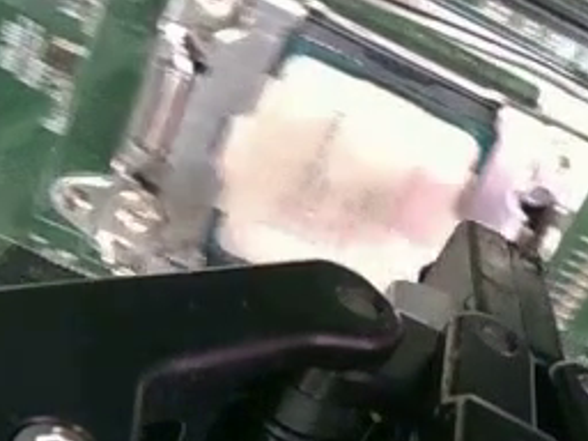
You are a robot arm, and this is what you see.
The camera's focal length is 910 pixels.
What distance separates pixel 336,155 from the camera?
0.175 meters
Does the socket at 347,159 lie beyond 0.1 meters of the camera?
yes
What is the distance between the camera and pixel 442,19?
0.168 meters
